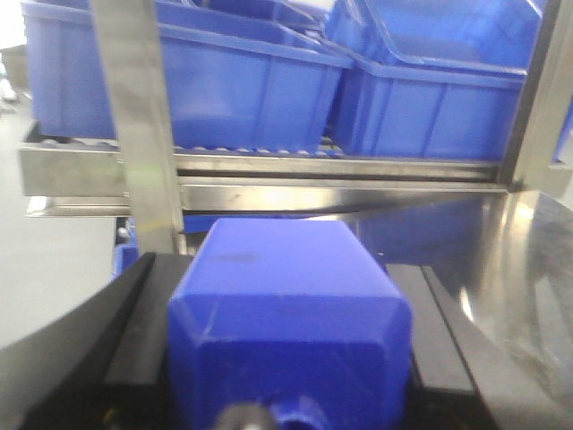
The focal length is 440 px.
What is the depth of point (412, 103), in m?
0.717
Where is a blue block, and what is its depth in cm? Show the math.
Location: (289, 322)
Edges: (169, 323), (410, 325)
Size in pixels = sqrt((410 - 169)^2 + (325 - 323)^2) = 241 px
True size: about 4.1 cm
Distance from the camera = focal length * true size / size in pixels = 440 * 4.1 / 241 = 7.5 cm
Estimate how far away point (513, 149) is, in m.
0.745
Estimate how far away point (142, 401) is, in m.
0.074
